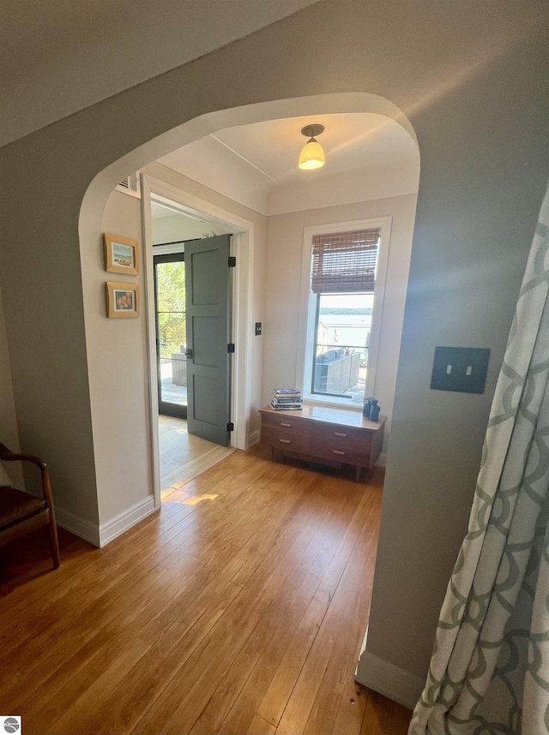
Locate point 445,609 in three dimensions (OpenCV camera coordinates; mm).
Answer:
(491, 696, 862)

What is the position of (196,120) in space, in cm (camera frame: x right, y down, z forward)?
(-30, -96, 116)

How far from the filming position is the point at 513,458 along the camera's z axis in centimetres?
75

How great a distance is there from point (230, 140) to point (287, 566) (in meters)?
2.85

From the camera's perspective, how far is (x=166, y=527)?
203 centimetres

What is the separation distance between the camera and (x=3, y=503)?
151 cm

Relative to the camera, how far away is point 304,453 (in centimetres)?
280

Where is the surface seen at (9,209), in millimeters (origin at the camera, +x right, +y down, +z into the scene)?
(-1567, -937, 1777)

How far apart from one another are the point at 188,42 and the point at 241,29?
0.24 metres

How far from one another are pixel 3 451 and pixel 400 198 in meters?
3.39

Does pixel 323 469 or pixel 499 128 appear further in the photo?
pixel 323 469

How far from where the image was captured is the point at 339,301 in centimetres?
302

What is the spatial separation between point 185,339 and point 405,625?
3405mm

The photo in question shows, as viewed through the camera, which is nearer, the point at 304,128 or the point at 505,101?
the point at 505,101

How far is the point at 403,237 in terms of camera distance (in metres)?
2.58

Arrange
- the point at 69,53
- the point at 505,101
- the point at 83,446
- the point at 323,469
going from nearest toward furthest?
1. the point at 505,101
2. the point at 69,53
3. the point at 83,446
4. the point at 323,469

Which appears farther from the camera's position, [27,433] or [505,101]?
[27,433]

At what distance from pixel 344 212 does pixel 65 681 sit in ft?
11.3

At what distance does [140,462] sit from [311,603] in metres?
1.34

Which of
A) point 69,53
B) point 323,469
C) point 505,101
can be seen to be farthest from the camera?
point 323,469

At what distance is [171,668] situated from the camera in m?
1.21

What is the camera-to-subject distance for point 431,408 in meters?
0.93

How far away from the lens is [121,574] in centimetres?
165
